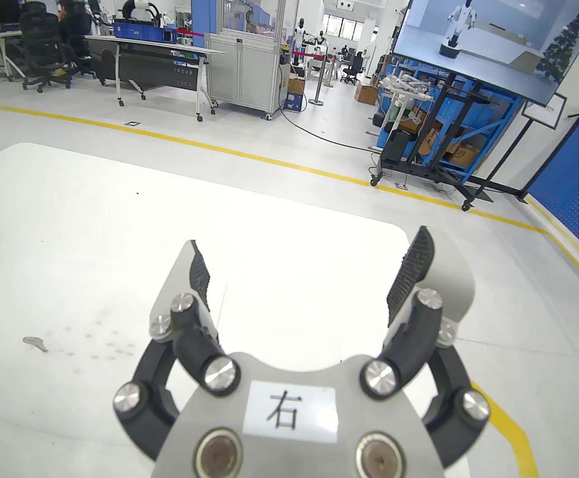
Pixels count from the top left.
Q1. How far is the point at (79, 42) beyond the point at (287, 190) as seen from the camera in centimetres?
A1. roughly 94 cm

Q2. Distance between the point at (377, 187) and the point at (238, 228) please
Give it in centimetres.
A2. roughly 200 cm

Q3. Could you tell me how far apart the point at (79, 42) and the point at (287, 190) really are in centimetres?
A3. roughly 422 cm

Q4. Distance of the point at (518, 155) relative to the point at (353, 15) in centimetres?
A4. roughly 527 cm

